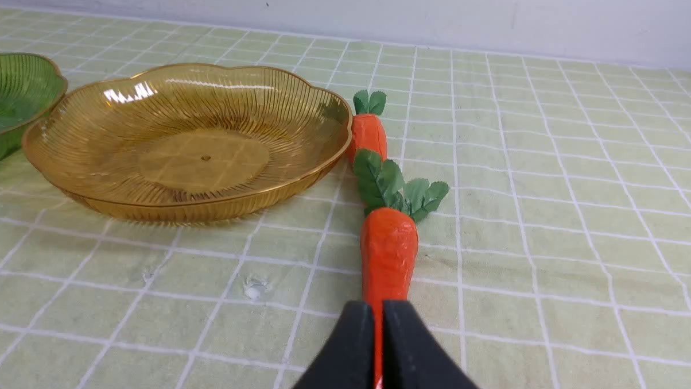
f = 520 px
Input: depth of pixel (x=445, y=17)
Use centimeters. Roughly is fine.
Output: Maybe 72 centimeters.
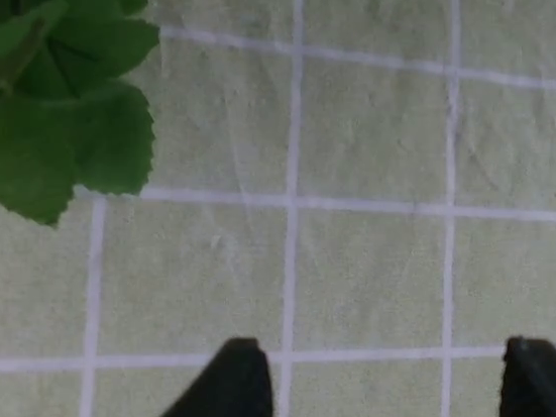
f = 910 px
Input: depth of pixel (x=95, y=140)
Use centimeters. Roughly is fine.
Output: Maybe 22 centimeters.
